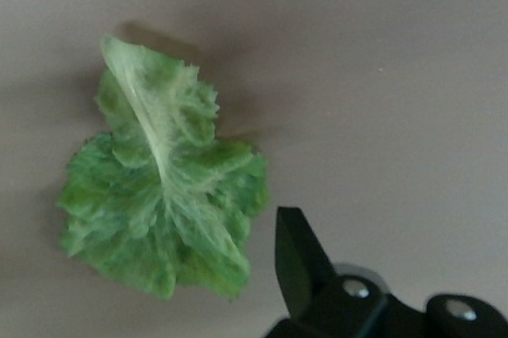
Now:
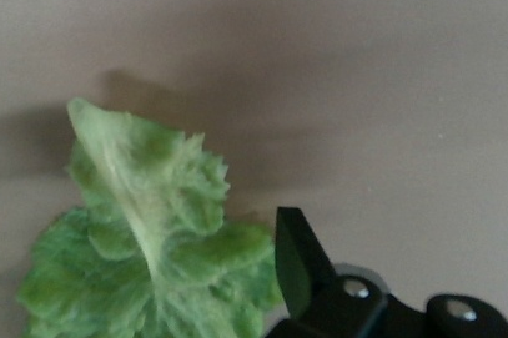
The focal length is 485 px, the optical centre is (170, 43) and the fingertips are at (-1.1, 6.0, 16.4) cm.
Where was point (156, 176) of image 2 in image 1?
[164, 95]
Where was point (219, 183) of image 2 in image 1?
[210, 105]
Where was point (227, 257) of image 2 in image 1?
[219, 162]
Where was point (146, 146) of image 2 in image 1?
[156, 71]
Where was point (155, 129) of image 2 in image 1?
[162, 58]
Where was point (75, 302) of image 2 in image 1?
[102, 204]
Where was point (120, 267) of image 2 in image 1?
[136, 179]
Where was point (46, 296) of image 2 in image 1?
[80, 200]
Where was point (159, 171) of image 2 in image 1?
[165, 91]
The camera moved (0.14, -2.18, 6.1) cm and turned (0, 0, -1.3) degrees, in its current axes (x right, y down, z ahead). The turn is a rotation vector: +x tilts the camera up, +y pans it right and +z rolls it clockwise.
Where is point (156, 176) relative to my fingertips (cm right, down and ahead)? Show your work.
Same point in image 1: (164, 95)
Lens distortion: small
Without the rotation = (164, 95) rotated by (0, 0, 1.3) degrees = (163, 95)
Disparity in y = 95 - 176 = -81 px
Pixels from centre = 95 - 43 = 52 px
Depth = (focal length * move down - pixels from centre * move ahead) / disparity = (485 * (-2.18) - 52 * 6.1) / (-81) = (-1057.3 - 317.2) / (-81) = -1374.5 / (-81) = 17.0 cm
Right of the camera = (x - centre x) * depth / focal length = (156 - 170) * 17.0 / 485 = -0.5 cm
Down from the camera = (y - centre y) * depth / focal length = (176 - 43) * 17.0 / 485 = 4.7 cm
Offset = (right, down, depth) - fingertips = (-0.5, 4.7, 17.0) - (-1.1, 6.0, 16.4) = (0.6, -1.3, 0.6) cm
Would closing now pinch that exact spot? maybe
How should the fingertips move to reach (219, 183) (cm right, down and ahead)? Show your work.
Same point in image 1: (210, 105)
Lens distortion: small
Without the rotation = (210, 105) rotated by (0, 0, 1.3) degrees = (209, 106)
Disparity in y = 106 - 183 = -77 px
Pixels from centre = 106 - 43 = 63 px
Depth = (focal length * move down - pixels from centre * move ahead) / disparity = (485 * (-2.18) - 63 * 6.1) / (-77) = (-1057.3 - 384.3) / (-77) = -1441.6 / (-77) = 18.7 cm
Right of the camera = (x - centre x) * depth / focal length = (219 - 170) * 18.7 / 485 = 1.9 cm
Down from the camera = (y - centre y) * depth / focal length = (183 - 43) * 18.7 / 485 = 5.4 cm
Offset = (right, down, depth) - fingertips = (1.9, 5.4, 18.7) - (-1.1, 6.0, 16.4) = (3.0, -0.6, 2.3) cm
Would closing now pinch that exact spot? no
